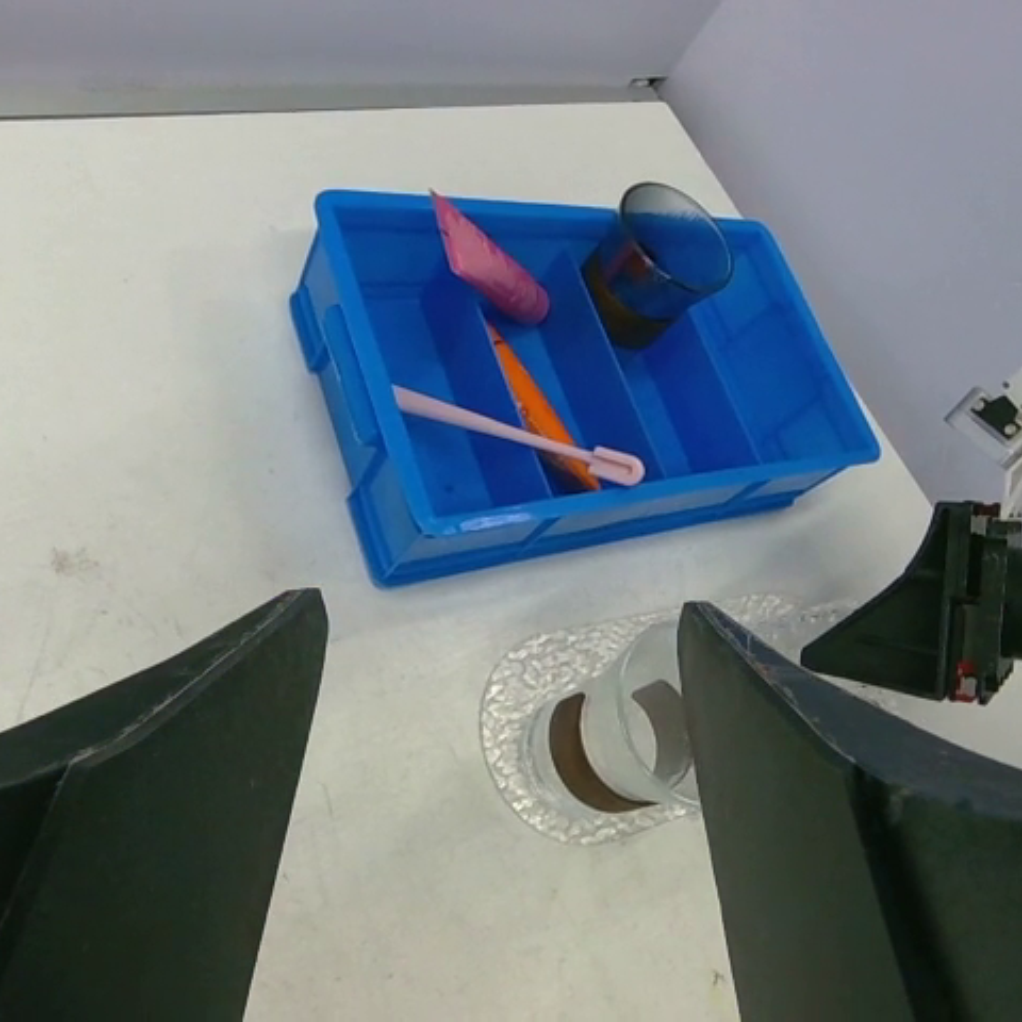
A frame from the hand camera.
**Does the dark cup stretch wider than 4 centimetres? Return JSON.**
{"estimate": true}

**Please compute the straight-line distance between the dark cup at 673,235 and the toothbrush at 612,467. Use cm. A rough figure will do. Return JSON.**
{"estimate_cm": 19}

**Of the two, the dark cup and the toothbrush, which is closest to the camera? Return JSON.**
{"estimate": "toothbrush"}

